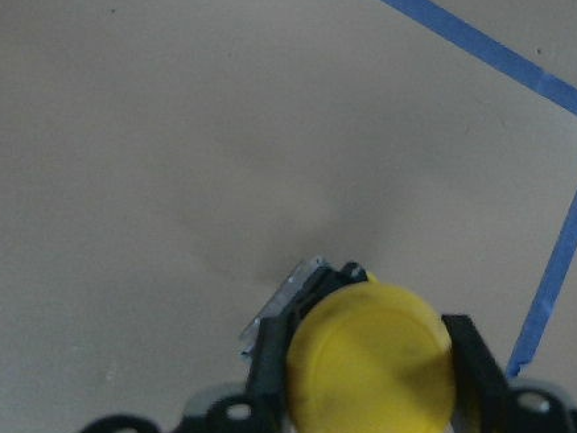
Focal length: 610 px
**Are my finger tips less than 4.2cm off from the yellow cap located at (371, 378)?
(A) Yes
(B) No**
A

